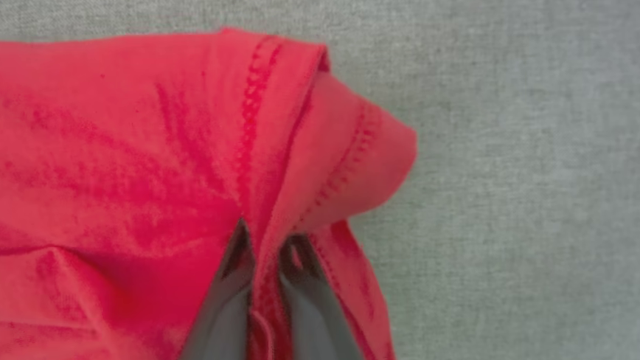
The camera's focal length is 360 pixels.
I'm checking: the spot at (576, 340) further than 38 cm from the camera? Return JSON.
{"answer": false}
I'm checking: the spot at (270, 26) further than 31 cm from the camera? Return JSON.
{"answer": false}
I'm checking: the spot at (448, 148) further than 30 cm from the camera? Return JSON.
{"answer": false}
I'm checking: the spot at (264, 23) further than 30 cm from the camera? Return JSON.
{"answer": false}
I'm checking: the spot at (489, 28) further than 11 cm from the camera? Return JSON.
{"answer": true}
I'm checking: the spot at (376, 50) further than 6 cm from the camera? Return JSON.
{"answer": true}
